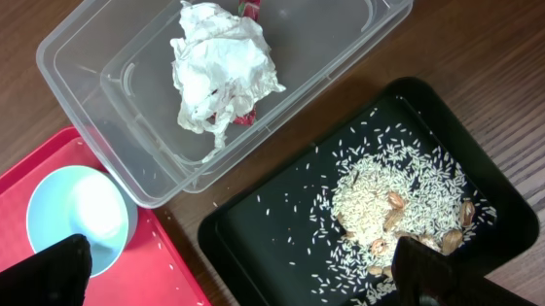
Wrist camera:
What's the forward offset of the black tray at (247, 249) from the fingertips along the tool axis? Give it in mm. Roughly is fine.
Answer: 194mm.
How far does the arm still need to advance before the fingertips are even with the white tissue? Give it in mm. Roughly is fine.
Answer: 241mm.
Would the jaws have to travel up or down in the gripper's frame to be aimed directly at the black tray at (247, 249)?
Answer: Down.
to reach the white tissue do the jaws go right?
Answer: No.
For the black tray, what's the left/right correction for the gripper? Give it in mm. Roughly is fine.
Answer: Right 6mm.
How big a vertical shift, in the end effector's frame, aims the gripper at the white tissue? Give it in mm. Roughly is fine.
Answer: Up 5mm.
